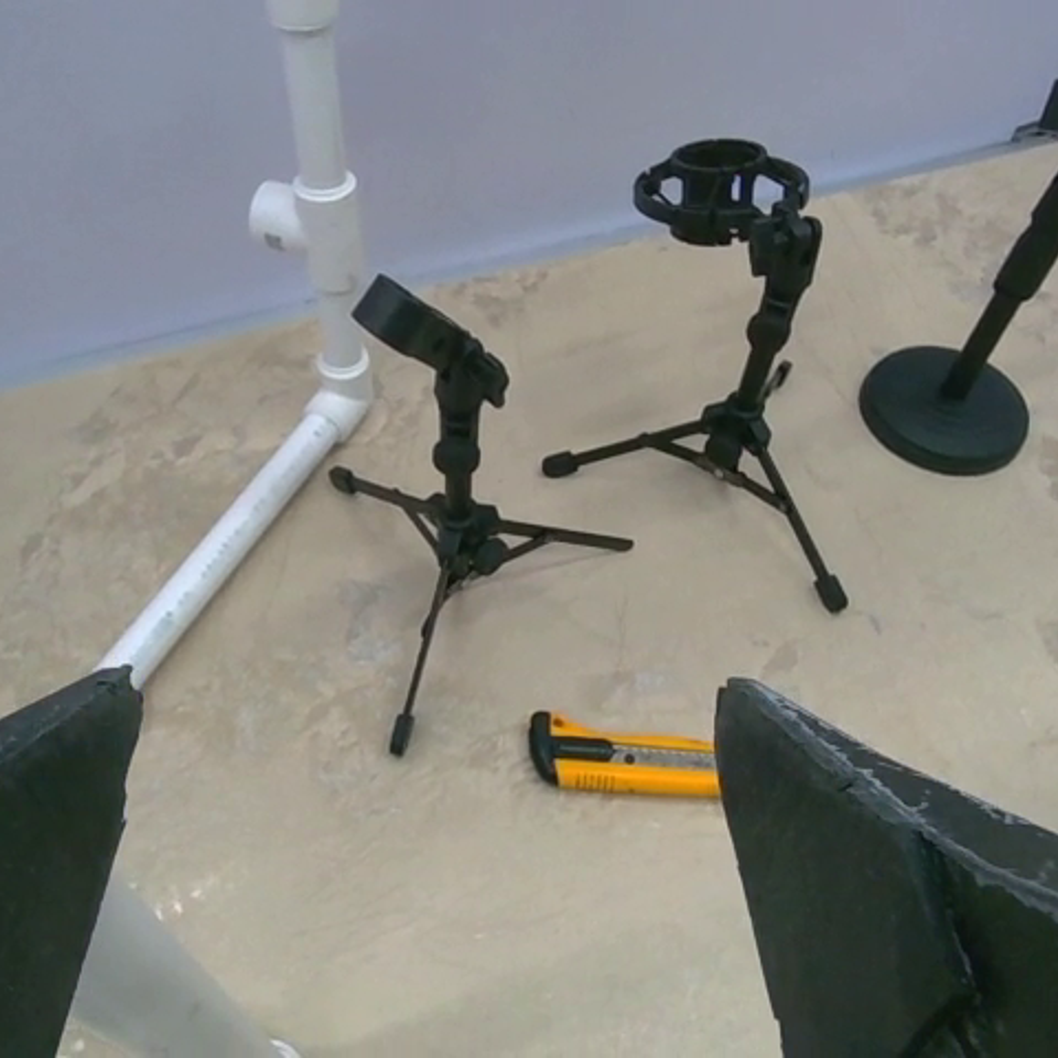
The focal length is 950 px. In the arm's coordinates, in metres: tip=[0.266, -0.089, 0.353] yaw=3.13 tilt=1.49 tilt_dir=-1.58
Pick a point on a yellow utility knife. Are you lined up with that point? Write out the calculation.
Yellow utility knife: pixel (596, 761)
Going straight down, the gripper lands at: (462, 1056)
Error right in the image ≈ 0.067 m
Error up in the image ≈ 0.133 m
Image right, in the arm's axes = (cos(yaw), sin(yaw)) = (cos(3.13), sin(3.13)) = (-1.000, 0.012)
Image up, in the arm's axes = (-sin(yaw), cos(yaw)) = (-0.012, -1.000)
Move = error right × image right + error up × image up = 0.067 × (-1.000, 0.012) + 0.133 × (-0.012, -1.000) = (-0.069, -0.132) m
New position = tip + move = (0.266, -0.089) + (-0.069, -0.132) = (0.197, -0.221) m
Distance to move = √((-0.069)² + (-0.132)²) = 0.149 m
Lined up (within 0.02 m)? 0.149 ≥ 0.02, so no
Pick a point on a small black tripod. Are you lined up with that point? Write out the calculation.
Small black tripod: pixel (459, 523)
Going straight down, the gripper lands at: (462, 1056)
Error right in the image ≈ -0.002 m
Error up in the image ≈ 0.239 m
Image right, in the arm's axes = (cos(yaw), sin(yaw)) = (cos(3.13), sin(3.13)) = (-1.000, 0.012)
Image up, in the arm's axes = (-sin(yaw), cos(yaw)) = (-0.012, -1.000)
Move = error right × image right + error up × image up = -0.002 × (-1.000, 0.012) + 0.239 × (-0.012, -1.000) = (-0.001, -0.239) m
New position = tip + move = (0.266, -0.089) + (-0.001, -0.239) = (0.265, -0.328) m
Distance to move = √((-0.001)² + (-0.239)²) = 0.239 m
Lined up (within 0.02 m)? 0.239 ≥ 0.02, so no
